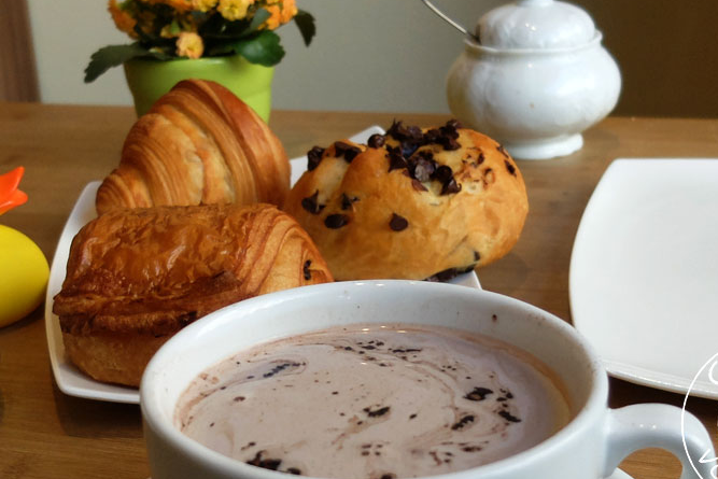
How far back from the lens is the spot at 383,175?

That's 59.8 cm.

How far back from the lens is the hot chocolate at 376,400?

That's 37.7 cm.

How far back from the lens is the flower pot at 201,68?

That's 77.3 cm.

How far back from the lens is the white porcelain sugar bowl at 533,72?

That's 76.4 cm.

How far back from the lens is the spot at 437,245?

That's 58.8 cm.

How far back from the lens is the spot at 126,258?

That's 52.5 cm.

